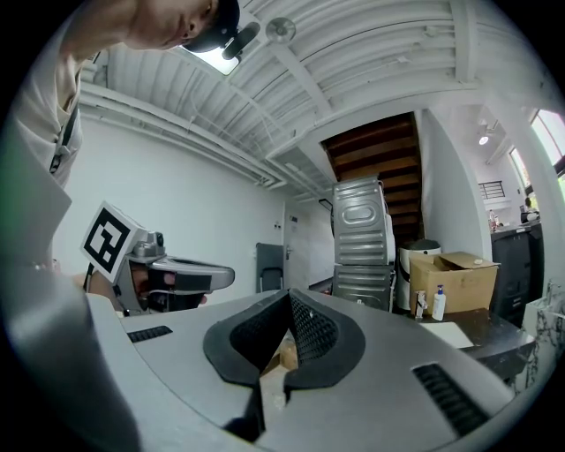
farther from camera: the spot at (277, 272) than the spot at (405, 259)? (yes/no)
yes

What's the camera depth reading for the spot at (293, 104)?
Roughly 1.24 meters.

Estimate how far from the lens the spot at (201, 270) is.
Around 0.14 meters.

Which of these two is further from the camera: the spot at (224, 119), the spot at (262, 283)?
The spot at (262, 283) is deeper.

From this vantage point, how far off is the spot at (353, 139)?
It's roughly 1.44 meters from the lens.

